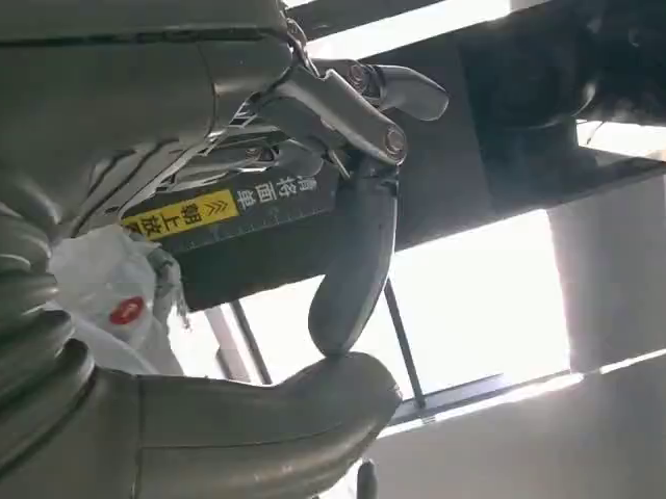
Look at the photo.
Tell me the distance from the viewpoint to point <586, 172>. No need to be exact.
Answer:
14 in
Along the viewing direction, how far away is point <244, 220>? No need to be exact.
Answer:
12 in
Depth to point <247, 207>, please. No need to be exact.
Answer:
12 in
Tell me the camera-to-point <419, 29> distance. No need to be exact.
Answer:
12 in
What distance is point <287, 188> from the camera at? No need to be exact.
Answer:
12 in
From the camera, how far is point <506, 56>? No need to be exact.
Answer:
13 in
